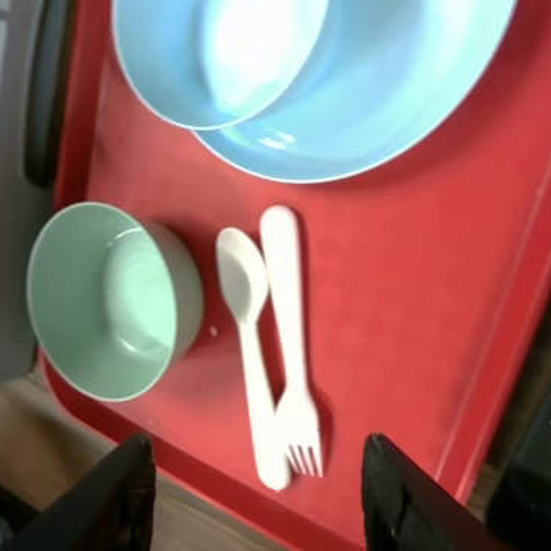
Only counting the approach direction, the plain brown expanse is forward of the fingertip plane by 26.8 cm.
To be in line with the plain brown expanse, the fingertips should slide 22.7 cm to the left.
